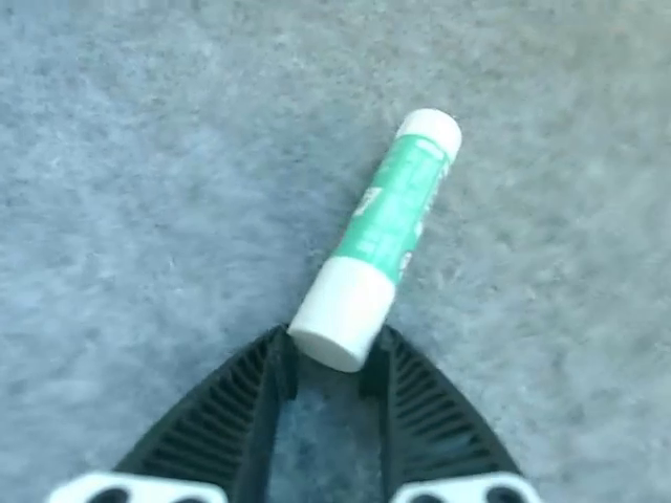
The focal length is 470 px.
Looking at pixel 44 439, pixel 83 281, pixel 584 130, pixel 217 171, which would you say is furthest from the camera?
pixel 584 130

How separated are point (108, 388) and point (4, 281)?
43 mm

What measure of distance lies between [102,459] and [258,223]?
0.233ft

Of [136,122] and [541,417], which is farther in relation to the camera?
[136,122]

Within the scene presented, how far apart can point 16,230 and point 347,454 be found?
4.33 inches

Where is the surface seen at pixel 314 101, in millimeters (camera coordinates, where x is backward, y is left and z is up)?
(-169, 12, 54)

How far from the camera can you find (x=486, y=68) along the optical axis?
0.611 ft

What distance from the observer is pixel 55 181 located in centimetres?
14.3

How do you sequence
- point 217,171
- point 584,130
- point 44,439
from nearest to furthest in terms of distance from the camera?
1. point 44,439
2. point 217,171
3. point 584,130

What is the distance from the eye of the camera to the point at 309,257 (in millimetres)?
137

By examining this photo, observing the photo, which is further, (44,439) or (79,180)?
(79,180)

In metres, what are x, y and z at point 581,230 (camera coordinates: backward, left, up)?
(-0.150, -0.074, 0.007)

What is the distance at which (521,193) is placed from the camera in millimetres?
155

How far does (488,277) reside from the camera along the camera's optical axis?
0.453ft

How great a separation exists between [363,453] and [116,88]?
0.470 feet

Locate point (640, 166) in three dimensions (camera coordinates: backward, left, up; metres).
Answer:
(-0.166, -0.103, 0.030)

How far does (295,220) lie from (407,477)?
8.3cm

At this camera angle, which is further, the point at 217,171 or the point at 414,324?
the point at 217,171

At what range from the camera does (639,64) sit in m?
0.196

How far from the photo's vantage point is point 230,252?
0.136 meters

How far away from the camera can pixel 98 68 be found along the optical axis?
16.8 centimetres

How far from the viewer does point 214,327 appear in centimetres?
12.4

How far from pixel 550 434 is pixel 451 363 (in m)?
0.029
